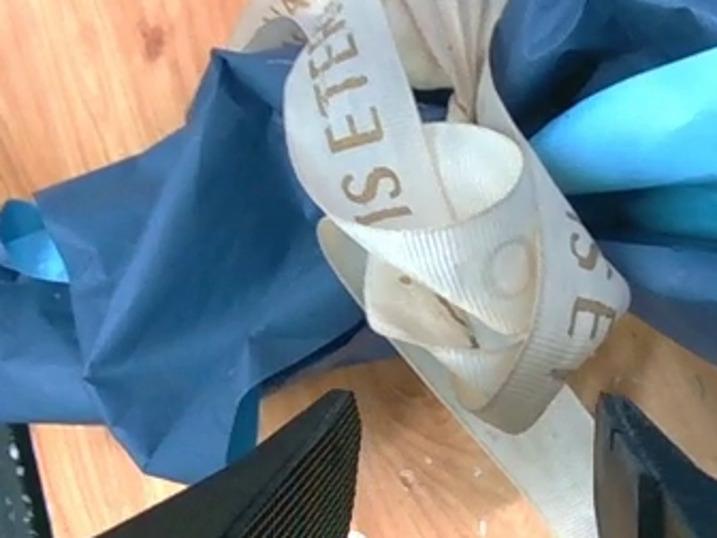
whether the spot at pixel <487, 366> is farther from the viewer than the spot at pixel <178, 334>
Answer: No
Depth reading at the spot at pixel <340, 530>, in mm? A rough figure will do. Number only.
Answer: 138
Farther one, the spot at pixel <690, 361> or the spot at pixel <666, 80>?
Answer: spot at pixel <690, 361>
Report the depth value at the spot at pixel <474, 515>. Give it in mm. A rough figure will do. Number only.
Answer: 238
